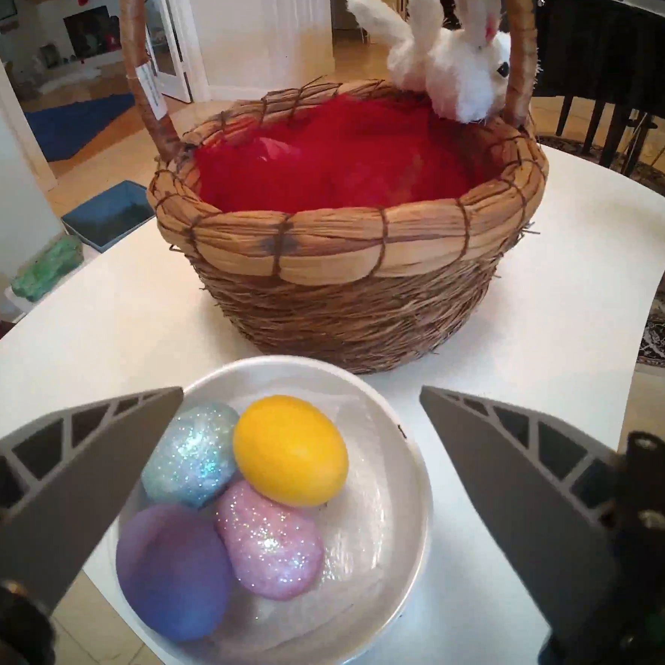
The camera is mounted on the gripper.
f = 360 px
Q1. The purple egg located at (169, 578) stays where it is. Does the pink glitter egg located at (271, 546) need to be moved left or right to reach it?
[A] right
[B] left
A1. B

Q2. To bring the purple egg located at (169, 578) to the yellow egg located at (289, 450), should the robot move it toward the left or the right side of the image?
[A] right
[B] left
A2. A

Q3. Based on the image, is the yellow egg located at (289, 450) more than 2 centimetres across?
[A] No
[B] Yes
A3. B

